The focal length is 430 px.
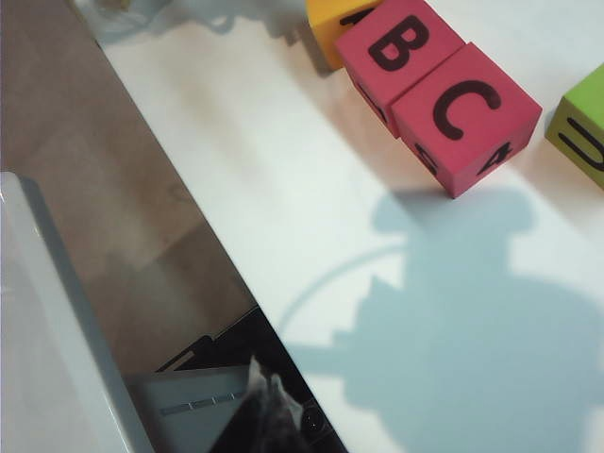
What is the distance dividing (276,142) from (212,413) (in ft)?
1.542

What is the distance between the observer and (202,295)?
1.179 metres

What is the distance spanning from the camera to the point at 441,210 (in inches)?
10.09

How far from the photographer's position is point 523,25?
0.260 meters

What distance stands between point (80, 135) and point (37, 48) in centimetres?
44.5

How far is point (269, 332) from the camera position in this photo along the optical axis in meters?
0.954

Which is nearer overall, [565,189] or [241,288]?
[565,189]

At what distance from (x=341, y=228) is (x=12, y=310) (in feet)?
0.951

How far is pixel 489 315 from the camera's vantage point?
0.781ft

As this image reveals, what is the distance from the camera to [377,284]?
261 millimetres

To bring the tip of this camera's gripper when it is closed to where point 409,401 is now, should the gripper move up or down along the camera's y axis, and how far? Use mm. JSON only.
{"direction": "down", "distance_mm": 63}

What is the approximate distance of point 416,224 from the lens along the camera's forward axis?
260mm

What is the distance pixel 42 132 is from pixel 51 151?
89 millimetres

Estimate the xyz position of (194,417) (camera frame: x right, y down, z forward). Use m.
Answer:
(-0.150, 0.256, 0.574)

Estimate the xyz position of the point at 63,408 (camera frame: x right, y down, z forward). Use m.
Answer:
(-0.185, 0.139, 0.327)

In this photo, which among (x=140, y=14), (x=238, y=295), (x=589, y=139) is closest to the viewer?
(x=589, y=139)

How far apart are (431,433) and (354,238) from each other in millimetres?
118

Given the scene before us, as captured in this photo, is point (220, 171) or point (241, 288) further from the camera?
point (241, 288)

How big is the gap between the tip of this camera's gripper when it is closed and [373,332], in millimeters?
170

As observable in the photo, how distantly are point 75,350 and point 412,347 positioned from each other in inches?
10.05

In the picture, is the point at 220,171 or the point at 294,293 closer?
the point at 294,293

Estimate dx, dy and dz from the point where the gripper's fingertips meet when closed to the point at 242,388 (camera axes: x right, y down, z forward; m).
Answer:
(-0.106, 0.249, 0.659)

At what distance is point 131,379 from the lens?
52.5 centimetres

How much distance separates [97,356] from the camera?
33.6 cm

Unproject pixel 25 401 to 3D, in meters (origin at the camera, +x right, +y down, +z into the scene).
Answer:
(-0.224, 0.140, 0.341)

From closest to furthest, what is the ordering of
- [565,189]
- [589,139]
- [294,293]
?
[589,139], [565,189], [294,293]

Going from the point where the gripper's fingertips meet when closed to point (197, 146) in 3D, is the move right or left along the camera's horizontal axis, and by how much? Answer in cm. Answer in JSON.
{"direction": "left", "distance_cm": 7.3}
